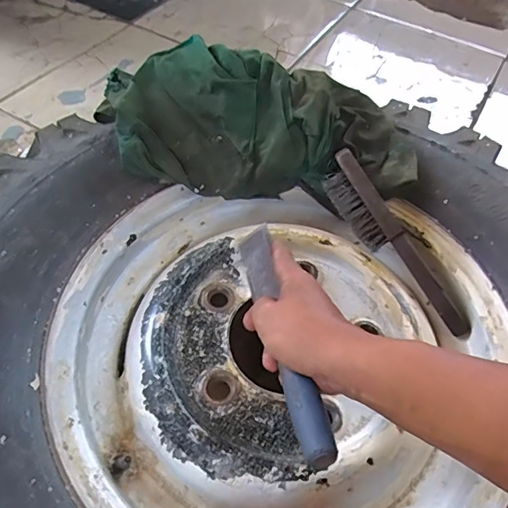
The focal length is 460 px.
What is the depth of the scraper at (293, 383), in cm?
39.4
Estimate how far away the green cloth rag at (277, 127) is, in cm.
55.4
